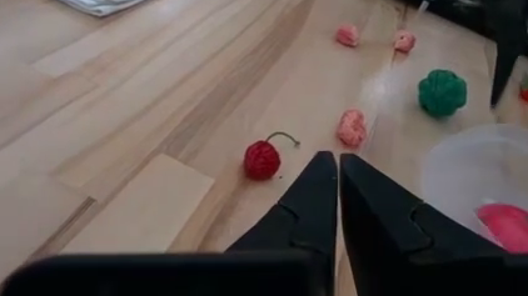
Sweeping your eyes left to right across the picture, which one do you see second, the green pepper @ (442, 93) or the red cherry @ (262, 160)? The green pepper.
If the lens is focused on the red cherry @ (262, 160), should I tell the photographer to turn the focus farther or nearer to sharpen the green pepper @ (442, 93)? Farther.
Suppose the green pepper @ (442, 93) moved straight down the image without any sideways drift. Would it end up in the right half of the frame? Yes.
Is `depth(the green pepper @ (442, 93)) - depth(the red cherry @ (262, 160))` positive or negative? Positive.
